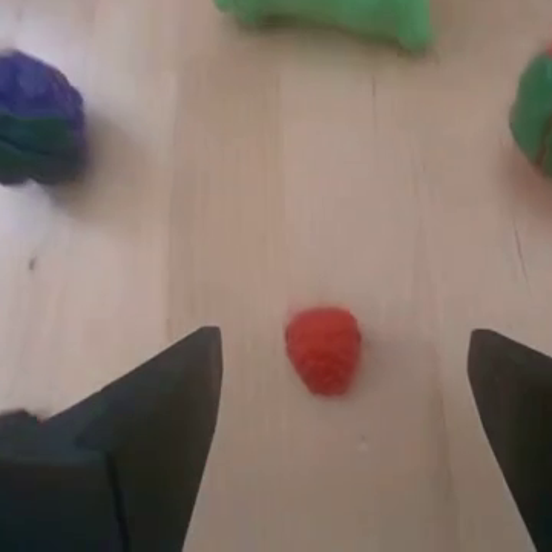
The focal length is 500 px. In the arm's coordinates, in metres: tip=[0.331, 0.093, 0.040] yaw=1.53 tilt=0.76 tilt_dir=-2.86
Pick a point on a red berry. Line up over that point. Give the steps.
Red berry: at (322, 328)
Where the gripper would land: (386, 388)
Error right in the image: about -0.016 m
Error up in the image: about 0.016 m
Image right, in the arm's axes = (cos(yaw), sin(yaw)) = (cos(1.53), sin(1.53)) = (0.041, 0.999)
Image up, in the arm's axes = (-sin(yaw), cos(yaw)) = (-0.999, 0.041)
Move = error right * image right + error up * image up = -0.016 * (0.041, 0.999) + 0.016 * (-0.999, 0.041) = (-0.017, -0.015) m
Target = tip + move = (0.331, 0.093) + (-0.017, -0.015) = (0.314, 0.078) m
Length of the move = sqrt((-0.017)^2 + (-0.015)^2) = 0.023 m
Lined up before moving (within 0.02 m)? 0.023 >= 0.02, so no
